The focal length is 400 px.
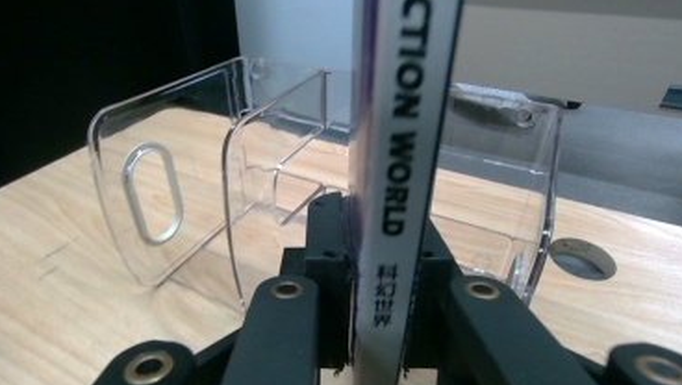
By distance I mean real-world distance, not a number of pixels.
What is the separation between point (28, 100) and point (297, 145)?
1404mm

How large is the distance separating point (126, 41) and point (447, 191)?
4.941 ft

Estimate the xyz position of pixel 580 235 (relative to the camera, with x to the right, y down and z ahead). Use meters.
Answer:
(0.208, 0.038, 0.354)

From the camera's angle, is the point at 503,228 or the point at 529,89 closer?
the point at 503,228

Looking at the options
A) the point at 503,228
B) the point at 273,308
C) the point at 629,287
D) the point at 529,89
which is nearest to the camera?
the point at 273,308

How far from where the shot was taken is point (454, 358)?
0.071 meters

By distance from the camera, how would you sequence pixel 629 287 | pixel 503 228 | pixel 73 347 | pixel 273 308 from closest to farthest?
pixel 273 308 → pixel 73 347 → pixel 629 287 → pixel 503 228

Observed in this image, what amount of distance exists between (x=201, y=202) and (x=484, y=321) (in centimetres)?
29.7

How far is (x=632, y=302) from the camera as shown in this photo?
0.295 metres

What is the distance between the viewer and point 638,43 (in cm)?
112.5

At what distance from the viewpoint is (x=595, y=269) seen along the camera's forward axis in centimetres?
32.2

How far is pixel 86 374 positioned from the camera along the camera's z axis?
245 mm

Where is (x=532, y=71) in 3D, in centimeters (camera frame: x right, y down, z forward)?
(60.0, -38.0, 128.5)

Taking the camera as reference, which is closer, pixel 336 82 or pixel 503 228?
pixel 336 82

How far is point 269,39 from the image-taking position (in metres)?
1.592

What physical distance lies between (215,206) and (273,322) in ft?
0.979

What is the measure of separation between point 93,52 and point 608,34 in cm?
163.5

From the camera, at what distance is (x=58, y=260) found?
326 millimetres

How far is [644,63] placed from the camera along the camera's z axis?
114.2 cm

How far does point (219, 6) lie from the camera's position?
1.489m

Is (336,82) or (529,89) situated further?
(529,89)

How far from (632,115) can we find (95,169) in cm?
226.8

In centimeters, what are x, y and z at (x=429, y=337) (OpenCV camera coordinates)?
(1.8, 2.9, 8.0)
